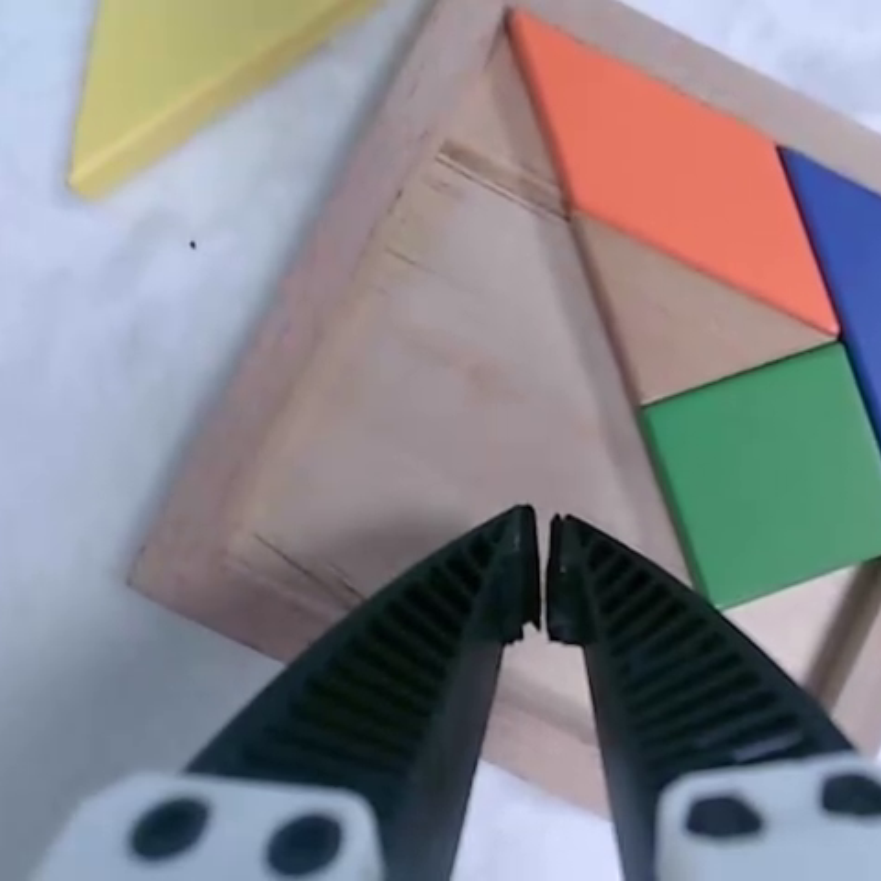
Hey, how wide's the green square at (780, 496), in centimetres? The green square at (780, 496): about 3.5 cm.
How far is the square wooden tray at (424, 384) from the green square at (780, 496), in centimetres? About 6.2 cm, straight-line.
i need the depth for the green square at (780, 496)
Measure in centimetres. Around 13.4 cm.
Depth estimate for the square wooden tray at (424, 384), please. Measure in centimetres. Approximately 14.3 cm.
